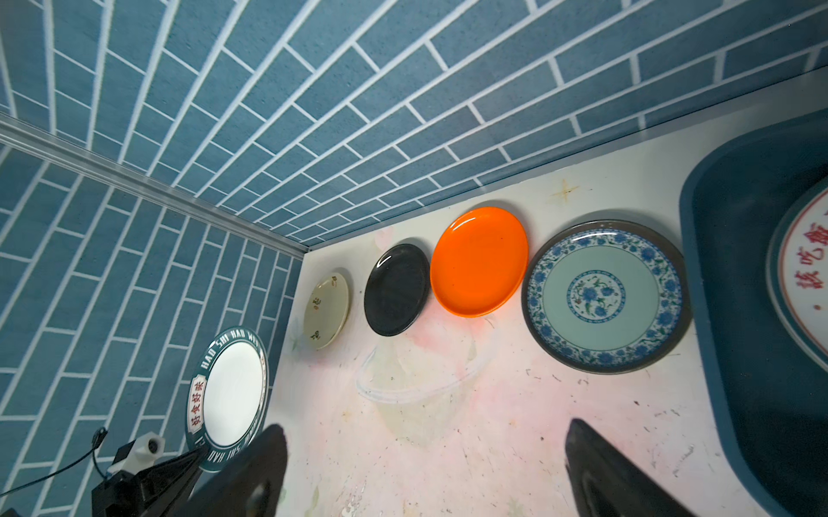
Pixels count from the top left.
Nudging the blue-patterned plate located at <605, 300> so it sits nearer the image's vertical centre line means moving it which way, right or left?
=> Left
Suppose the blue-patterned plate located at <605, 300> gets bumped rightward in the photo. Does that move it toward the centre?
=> No
